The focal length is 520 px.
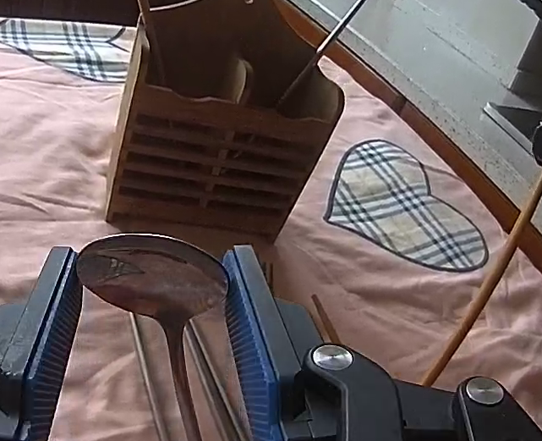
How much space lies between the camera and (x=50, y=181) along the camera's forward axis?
1.230ft

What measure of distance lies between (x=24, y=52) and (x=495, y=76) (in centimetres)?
83.8

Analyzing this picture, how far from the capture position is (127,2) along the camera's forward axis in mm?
1351

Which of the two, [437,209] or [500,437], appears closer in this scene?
[500,437]

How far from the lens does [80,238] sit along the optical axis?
353mm

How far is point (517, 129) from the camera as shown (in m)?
0.688

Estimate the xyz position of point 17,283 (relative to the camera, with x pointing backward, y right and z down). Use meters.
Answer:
(-0.297, -0.155, 0.044)

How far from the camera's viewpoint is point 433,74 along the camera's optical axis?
786 mm

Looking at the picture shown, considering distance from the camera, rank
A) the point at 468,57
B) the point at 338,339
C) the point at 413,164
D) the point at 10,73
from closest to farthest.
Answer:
1. the point at 338,339
2. the point at 10,73
3. the point at 413,164
4. the point at 468,57

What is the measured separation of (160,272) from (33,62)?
470 mm

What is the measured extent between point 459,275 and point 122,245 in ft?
1.391

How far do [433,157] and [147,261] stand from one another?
0.588m

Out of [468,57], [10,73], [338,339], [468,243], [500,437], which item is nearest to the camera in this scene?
[500,437]

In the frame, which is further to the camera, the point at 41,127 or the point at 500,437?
the point at 41,127

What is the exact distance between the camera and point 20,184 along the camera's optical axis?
0.357 m

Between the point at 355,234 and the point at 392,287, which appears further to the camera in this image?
the point at 355,234

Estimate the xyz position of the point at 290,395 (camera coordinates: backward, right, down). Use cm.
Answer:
(-8.1, 0.4, 2.8)

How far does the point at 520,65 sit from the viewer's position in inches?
34.93

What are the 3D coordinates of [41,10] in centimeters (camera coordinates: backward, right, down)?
(-125.3, -62.2, -57.4)

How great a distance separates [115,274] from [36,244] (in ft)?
0.806

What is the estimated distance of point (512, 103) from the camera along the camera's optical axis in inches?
32.40

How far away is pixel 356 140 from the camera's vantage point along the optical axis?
0.611 meters

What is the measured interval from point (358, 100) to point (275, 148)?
1.208 ft
